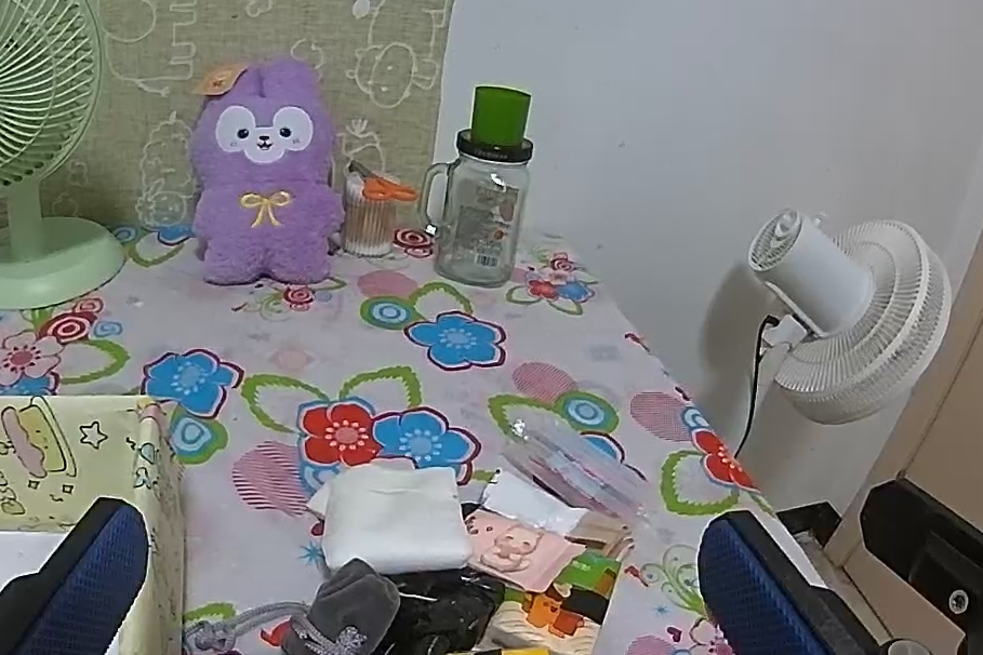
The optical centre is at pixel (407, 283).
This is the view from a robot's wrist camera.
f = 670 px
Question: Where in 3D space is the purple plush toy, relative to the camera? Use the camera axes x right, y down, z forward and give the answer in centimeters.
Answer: (-13.1, -9.2, 57.8)

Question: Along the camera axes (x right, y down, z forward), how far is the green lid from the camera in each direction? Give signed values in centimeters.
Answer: (7.2, -18.5, 57.4)

